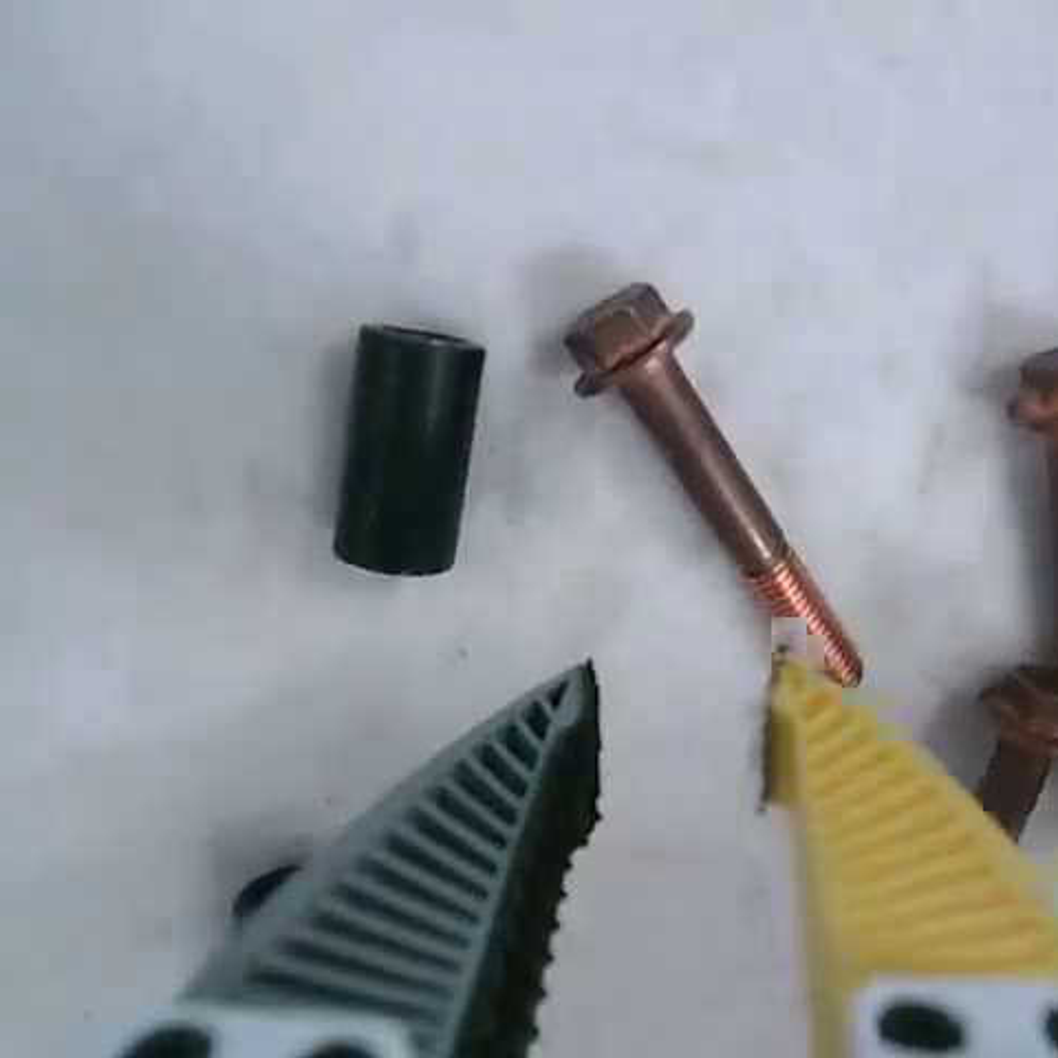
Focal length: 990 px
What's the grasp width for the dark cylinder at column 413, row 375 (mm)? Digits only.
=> 19
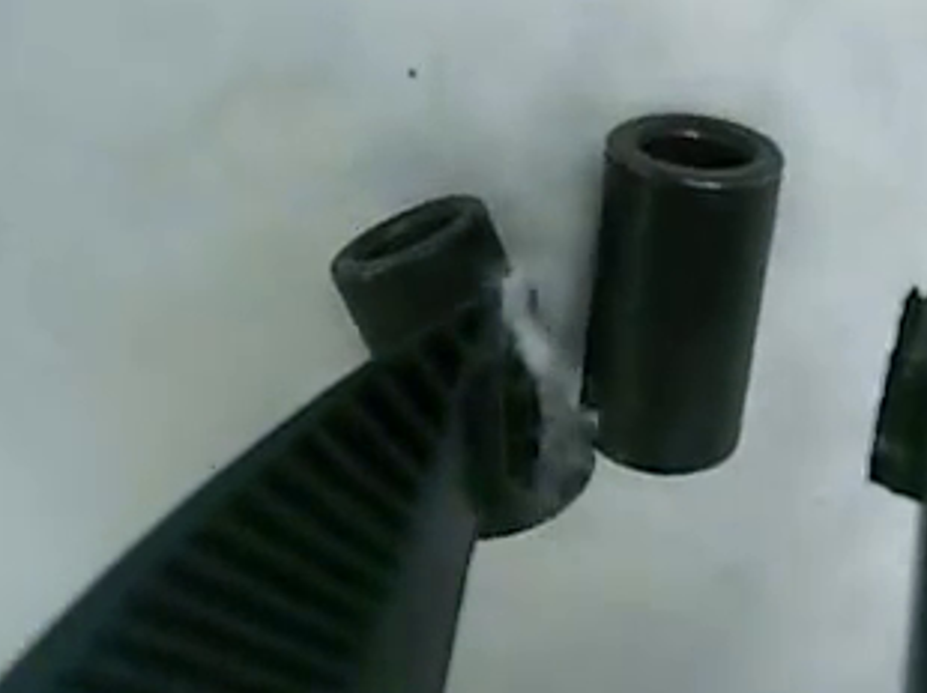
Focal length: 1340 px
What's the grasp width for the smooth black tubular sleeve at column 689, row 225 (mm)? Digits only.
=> 20
